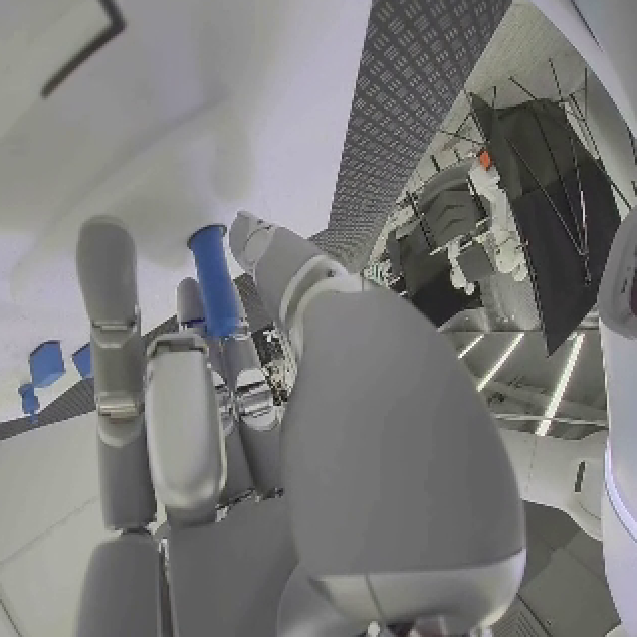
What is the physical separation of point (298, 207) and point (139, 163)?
11.4cm

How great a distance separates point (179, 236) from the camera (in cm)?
12.0

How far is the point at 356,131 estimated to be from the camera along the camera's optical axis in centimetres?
13.3

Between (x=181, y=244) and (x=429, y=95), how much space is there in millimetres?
149

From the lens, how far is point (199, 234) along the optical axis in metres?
0.126

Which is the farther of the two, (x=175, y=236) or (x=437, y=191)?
(x=437, y=191)

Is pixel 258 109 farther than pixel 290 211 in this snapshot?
No

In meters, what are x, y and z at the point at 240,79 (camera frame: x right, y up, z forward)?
(-0.023, 0.060, 0.070)

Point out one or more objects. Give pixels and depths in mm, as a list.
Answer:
- blue peg (209, 282): 119 mm

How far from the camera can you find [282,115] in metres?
0.094

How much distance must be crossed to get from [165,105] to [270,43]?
0.110 ft

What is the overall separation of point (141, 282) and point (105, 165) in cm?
8.0

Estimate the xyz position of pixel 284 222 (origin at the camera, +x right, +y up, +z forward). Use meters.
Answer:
(-0.023, 0.052, 0.178)

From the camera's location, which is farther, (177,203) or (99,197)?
(177,203)

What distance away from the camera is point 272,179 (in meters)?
0.128

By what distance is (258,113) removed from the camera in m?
0.086

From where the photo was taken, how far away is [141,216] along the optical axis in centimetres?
9.2

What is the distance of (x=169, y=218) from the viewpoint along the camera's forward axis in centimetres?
10.4
